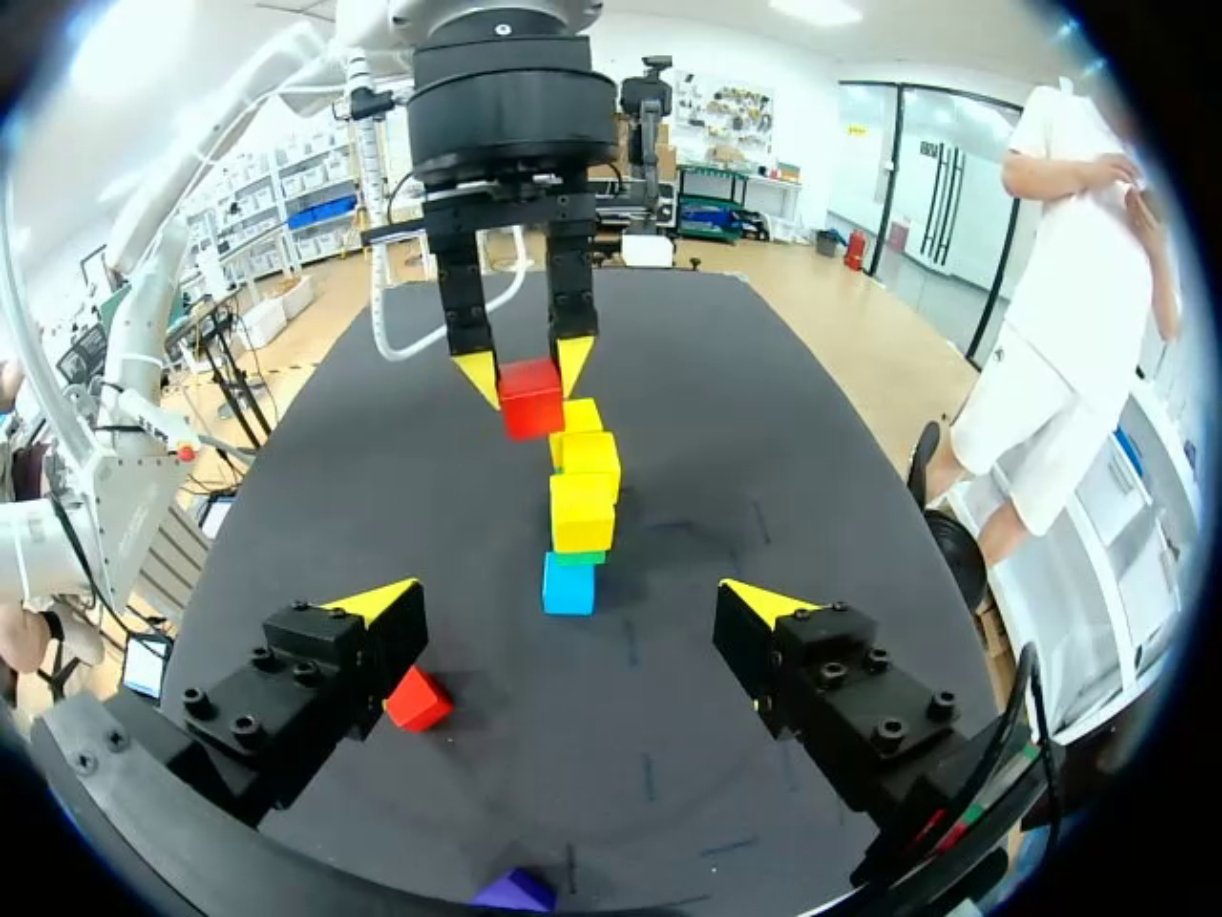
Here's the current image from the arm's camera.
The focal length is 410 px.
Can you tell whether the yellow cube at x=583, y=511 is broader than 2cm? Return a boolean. True
